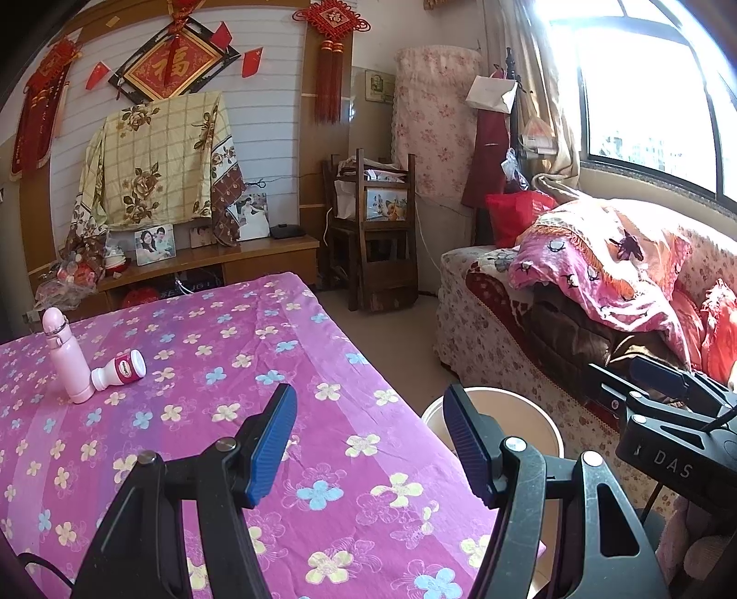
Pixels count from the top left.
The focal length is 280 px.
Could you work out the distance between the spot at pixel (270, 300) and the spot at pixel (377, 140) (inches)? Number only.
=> 63.4
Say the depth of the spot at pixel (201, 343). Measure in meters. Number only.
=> 0.473
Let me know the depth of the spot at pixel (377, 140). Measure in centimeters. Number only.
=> 170.1
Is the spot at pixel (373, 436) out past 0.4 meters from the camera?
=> No.
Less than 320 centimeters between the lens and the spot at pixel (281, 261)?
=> Yes.
